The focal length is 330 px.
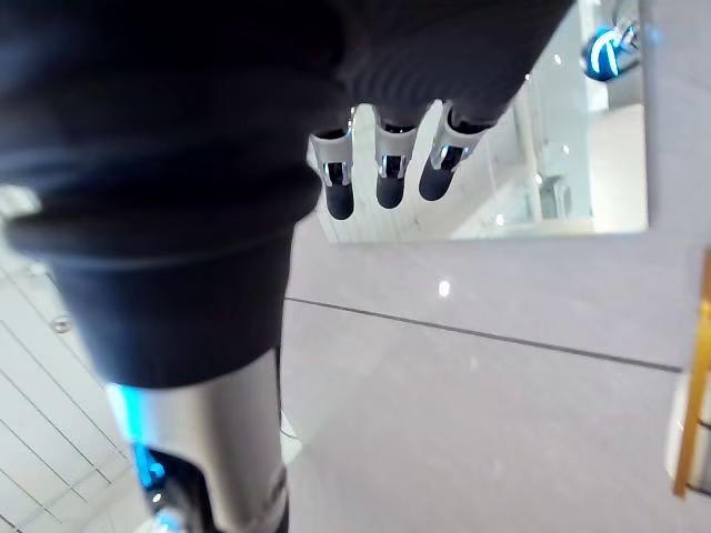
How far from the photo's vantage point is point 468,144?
12.8 centimetres

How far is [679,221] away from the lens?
0.362 m

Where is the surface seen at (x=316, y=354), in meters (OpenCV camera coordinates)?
(-0.097, 0.248, 1.105)

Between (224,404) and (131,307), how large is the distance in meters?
0.034

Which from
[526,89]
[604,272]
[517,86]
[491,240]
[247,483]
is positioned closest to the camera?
[517,86]

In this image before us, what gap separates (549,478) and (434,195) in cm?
82.4

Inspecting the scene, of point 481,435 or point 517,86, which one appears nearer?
point 517,86

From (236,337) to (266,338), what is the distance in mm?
12

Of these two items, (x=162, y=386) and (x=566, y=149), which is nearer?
(x=162, y=386)

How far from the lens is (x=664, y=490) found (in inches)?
21.53

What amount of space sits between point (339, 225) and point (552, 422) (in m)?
0.561

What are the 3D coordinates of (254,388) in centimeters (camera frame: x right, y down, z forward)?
(-2.5, 3.0, 9.3)

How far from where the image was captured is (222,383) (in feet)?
0.281

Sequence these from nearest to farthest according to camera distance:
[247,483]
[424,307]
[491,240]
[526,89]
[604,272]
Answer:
[247,483] → [526,89] → [604,272] → [491,240] → [424,307]

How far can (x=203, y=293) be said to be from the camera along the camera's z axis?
0.088 m

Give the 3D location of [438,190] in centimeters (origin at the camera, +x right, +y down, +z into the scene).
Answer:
(5.0, -4.8, 18.1)

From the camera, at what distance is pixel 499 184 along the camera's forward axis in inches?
18.05

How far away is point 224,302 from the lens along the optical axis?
0.297ft

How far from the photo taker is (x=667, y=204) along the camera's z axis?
36.1cm

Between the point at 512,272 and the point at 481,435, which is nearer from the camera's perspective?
the point at 512,272

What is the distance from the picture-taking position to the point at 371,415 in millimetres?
1120

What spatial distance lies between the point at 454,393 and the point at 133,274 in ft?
2.603
